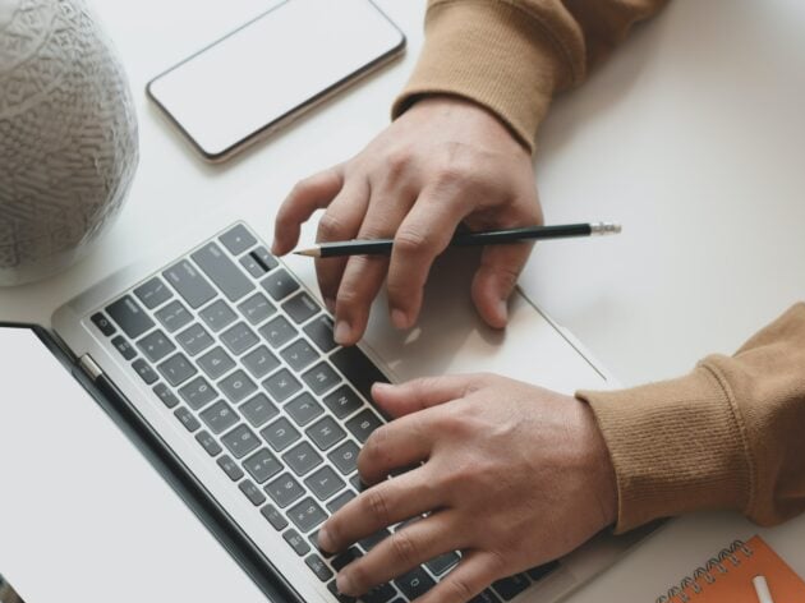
Determine whether the black pencil is narrower than 2 cm. Format: JSON
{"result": true}
Tell me how long the black pencil is, end to end. I need it in centimeters. Format: JSON
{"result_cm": 18}
How far does the camera sit from the black pencil in centimeters? Format: JSON
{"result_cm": 122}
